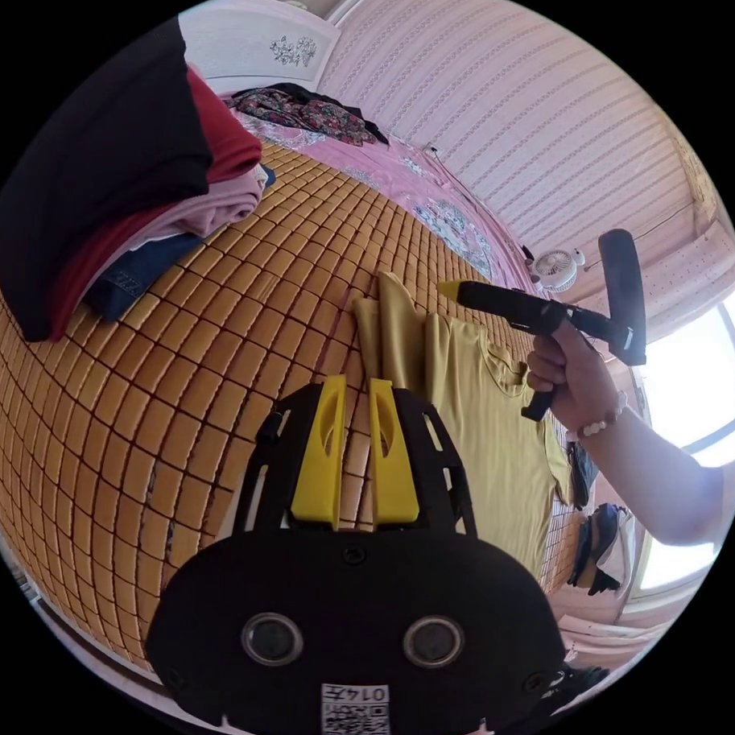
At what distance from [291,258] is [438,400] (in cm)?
22.8

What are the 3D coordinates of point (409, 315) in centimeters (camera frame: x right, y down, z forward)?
(5.0, -6.1, 26.3)

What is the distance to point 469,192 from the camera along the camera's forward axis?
0.948m

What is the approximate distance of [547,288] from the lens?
83.8cm

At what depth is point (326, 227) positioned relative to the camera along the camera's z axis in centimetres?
27.3

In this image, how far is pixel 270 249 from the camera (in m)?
0.217

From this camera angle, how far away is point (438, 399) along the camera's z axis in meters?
0.248

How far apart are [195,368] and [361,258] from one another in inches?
9.23

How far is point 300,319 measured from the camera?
0.208 metres

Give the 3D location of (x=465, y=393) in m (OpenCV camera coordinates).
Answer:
(0.137, 0.035, 0.298)

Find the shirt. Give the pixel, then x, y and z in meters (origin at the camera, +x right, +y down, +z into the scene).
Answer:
(489,418), at (0.184, 0.075, 0.310)

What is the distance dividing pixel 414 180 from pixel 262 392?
760mm

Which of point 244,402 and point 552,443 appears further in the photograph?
point 552,443

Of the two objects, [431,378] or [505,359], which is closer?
[431,378]

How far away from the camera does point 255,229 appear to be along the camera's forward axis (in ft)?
0.714

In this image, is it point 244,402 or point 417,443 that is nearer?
point 417,443

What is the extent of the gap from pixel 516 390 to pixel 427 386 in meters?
0.252

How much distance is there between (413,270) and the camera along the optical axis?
334 mm
